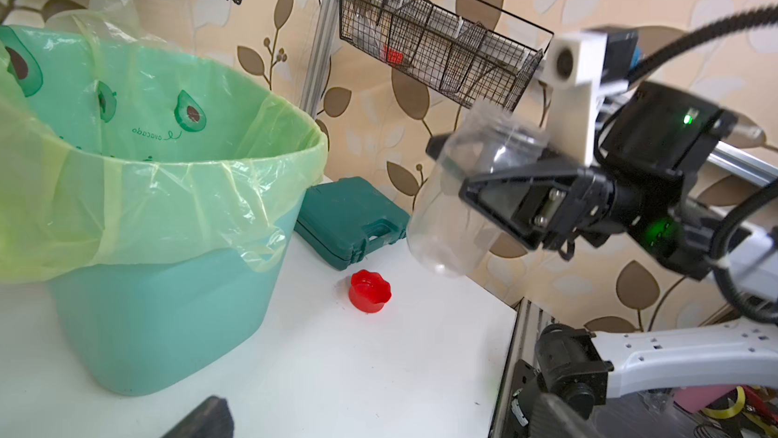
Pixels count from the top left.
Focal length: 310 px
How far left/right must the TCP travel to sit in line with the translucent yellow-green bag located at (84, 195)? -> 6.5 inches left.
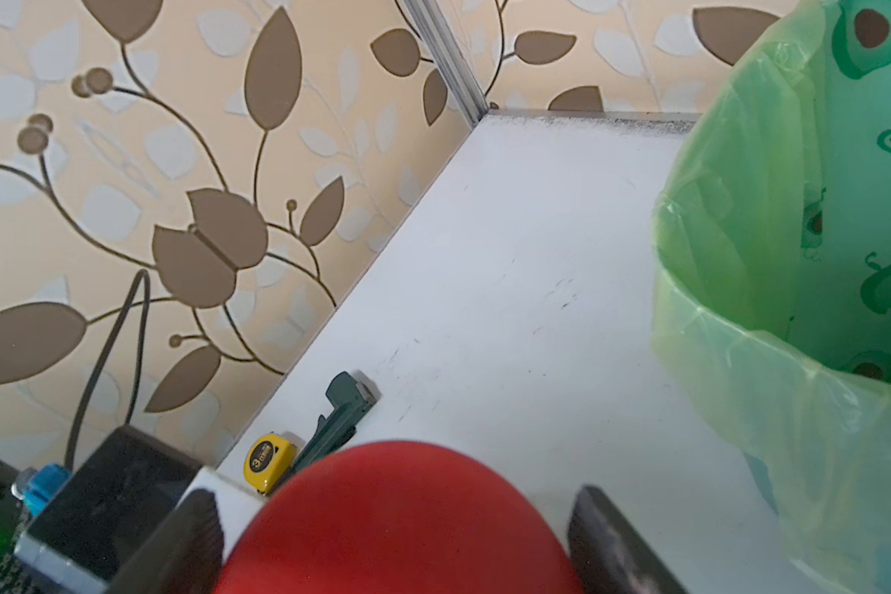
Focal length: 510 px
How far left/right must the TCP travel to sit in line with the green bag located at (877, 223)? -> 11.7 inches right.
